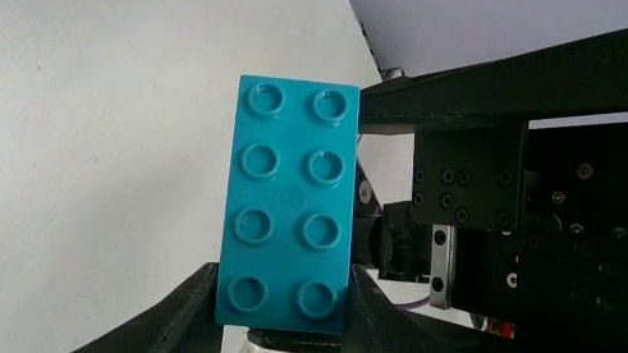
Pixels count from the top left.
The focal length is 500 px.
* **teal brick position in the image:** (287, 205)
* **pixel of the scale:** No scale in view
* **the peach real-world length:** No peach in view
